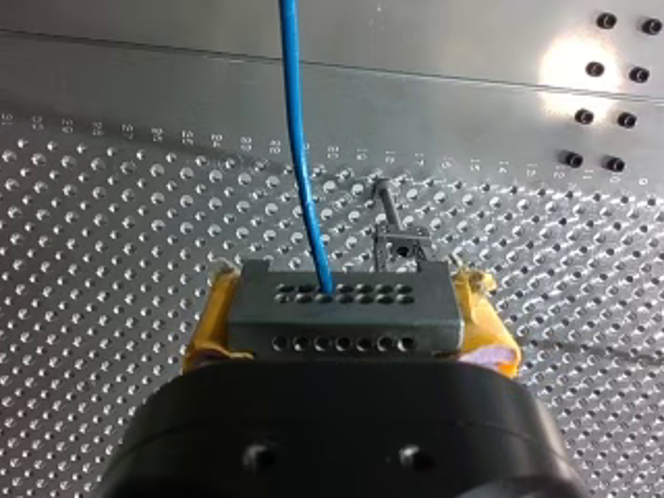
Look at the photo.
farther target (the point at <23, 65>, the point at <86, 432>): The point at <86, 432>.
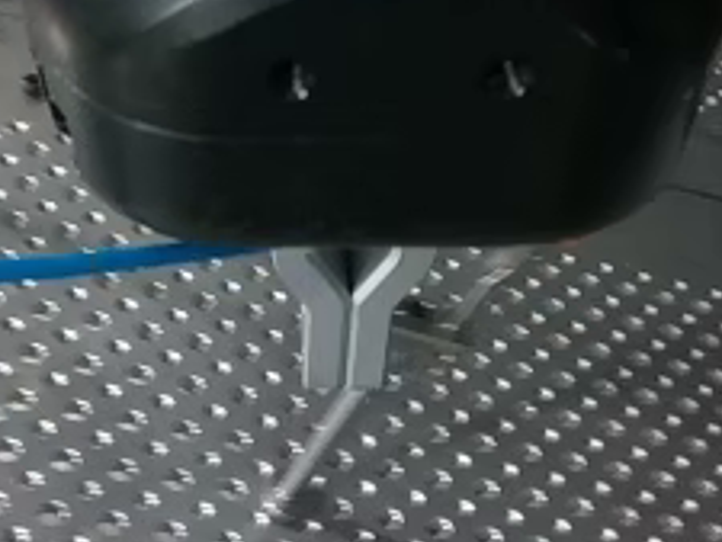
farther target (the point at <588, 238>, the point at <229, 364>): The point at <588, 238>.
